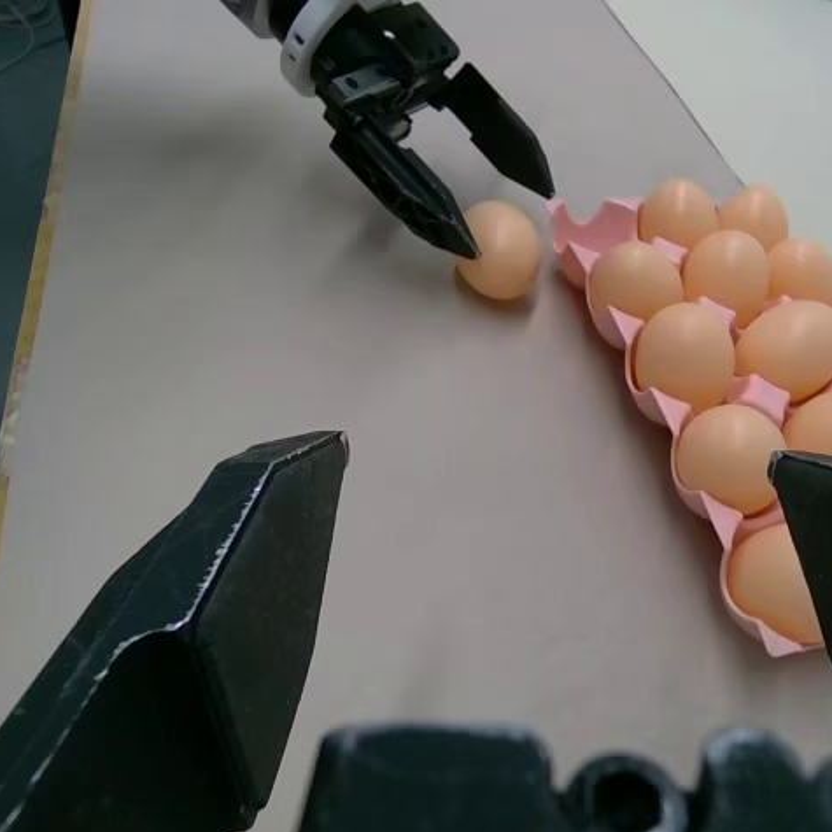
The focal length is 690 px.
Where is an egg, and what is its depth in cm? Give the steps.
Pixel: (500, 247)
Edges: (493, 299), (509, 204)
Size in pixels = sqrt((509 - 493)^2 + (299 - 204)^2) = 96 px
Physical size: about 4.5 cm
Depth = focal length * physical size / size in pixels = 690 * 4.5 / 96 = 32.3 cm
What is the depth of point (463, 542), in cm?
23.6
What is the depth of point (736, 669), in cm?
23.0
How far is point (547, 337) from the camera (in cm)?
31.5
